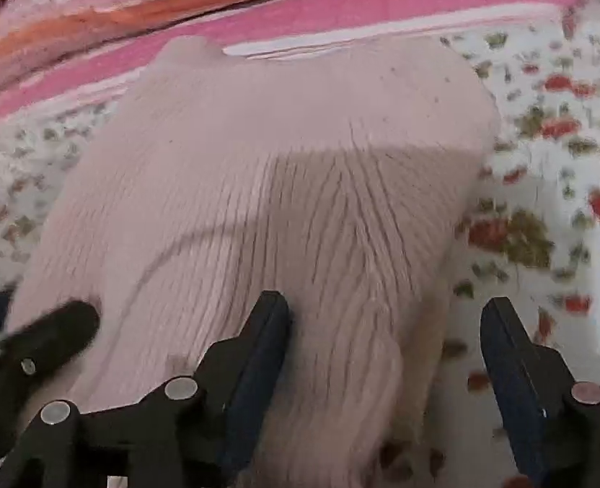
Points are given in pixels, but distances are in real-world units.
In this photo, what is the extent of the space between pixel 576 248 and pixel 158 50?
0.411m

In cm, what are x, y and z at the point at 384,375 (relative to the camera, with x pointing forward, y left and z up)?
(10.3, -1.9, -3.2)

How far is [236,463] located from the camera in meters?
0.074

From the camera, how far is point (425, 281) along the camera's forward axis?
12.2 centimetres

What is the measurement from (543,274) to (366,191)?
2.63 inches

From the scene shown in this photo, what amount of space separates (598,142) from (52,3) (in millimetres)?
578

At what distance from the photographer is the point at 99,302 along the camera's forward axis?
0.548 ft

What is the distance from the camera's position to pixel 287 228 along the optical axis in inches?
5.75

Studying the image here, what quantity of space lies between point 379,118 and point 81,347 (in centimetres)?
15.1

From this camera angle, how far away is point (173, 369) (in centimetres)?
12.9

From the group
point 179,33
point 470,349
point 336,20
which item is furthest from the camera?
point 179,33

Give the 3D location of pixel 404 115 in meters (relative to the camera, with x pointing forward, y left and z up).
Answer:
(0.170, -0.041, 0.051)

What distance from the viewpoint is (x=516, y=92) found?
20.8cm

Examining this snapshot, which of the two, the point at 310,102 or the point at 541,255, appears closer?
the point at 541,255

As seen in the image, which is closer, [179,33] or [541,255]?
[541,255]

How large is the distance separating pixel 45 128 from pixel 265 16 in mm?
274

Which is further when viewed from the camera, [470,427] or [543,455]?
[470,427]

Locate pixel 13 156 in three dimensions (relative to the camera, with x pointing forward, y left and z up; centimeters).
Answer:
(41.3, 32.4, 8.3)

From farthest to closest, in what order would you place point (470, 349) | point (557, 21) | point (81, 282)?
point (557, 21) → point (81, 282) → point (470, 349)

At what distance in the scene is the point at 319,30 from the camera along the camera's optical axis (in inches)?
12.65

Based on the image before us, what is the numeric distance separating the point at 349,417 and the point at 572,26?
28.7 cm

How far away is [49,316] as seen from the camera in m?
0.156

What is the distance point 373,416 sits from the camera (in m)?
0.097
